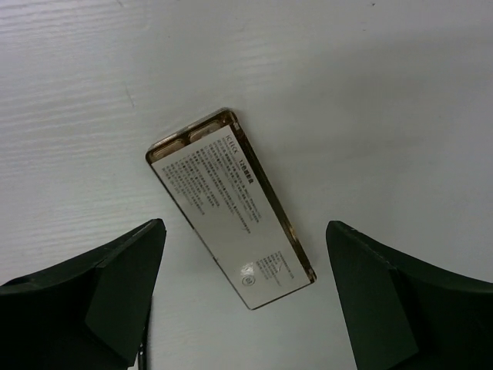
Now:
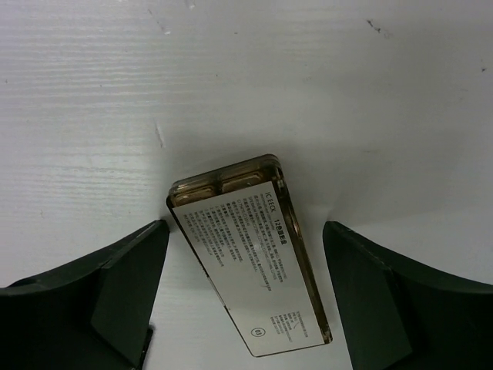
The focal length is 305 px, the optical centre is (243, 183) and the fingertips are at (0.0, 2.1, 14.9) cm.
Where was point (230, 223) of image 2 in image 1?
[202, 170]
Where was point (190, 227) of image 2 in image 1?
[169, 180]
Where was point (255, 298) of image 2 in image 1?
[238, 244]
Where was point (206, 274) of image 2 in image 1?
[191, 226]
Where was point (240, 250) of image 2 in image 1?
[216, 195]
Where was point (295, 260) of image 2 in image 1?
[264, 198]
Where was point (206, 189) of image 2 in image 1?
[176, 142]
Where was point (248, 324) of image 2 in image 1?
[238, 274]
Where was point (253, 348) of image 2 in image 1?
[248, 299]
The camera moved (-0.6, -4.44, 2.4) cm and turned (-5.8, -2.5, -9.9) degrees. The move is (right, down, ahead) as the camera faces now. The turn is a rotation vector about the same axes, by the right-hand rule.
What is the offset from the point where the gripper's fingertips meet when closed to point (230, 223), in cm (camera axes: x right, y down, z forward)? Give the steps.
In image 1: (202, 170)
Lens distortion: small
Without the rotation = (202, 170) rotated by (5.8, 2.5, 9.9) degrees = (221, 133)
Parallax in y = 133 - 223 = -90 px
Pixels from centre = 133 - 183 = -50 px
Depth = (focal length * move down - pixels from centre * move ahead) / parallax = (305 * (-4.44) - (-50) * 2.4) / (-90) = (-1354.2 - (-120)) / (-90) = -1234.2 / (-90) = 13.7 cm
Right of the camera = (x - centre x) * depth / focal length = (230 - 243) * 13.7 / 305 = -0.6 cm
Down from the camera = (y - centre y) * depth / focal length = (223 - 183) * 13.7 / 305 = 1.8 cm
Offset = (right, down, depth) - fingertips = (-0.6, 1.8, 13.7) - (0.0, 2.1, 14.9) = (-0.6, -0.3, -1.2) cm
Between the fingers? maybe
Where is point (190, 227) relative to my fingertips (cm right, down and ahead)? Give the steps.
In image 1: (169, 180)
Lens distortion: small
Without the rotation = (169, 180) rotated by (5.8, 2.5, 9.9) degrees = (187, 138)
Parallax in y = 138 - 227 = -89 px
Pixels from centre = 138 - 183 = -45 px
Depth = (focal length * move down - pixels from centre * move ahead) / parallax = (305 * (-4.44) - (-45) * 2.4) / (-89) = (-1354.2 - (-108)) / (-89) = -1246.2 / (-89) = 14.0 cm
Right of the camera = (x - centre x) * depth / focal length = (190 - 243) * 14.0 / 305 = -2.4 cm
Down from the camera = (y - centre y) * depth / focal length = (227 - 183) * 14.0 / 305 = 2.0 cm
Offset = (right, down, depth) - fingertips = (-2.4, 2.0, 14.0) - (0.0, 2.1, 14.9) = (-2.4, -0.1, -0.9) cm
Between the fingers? maybe
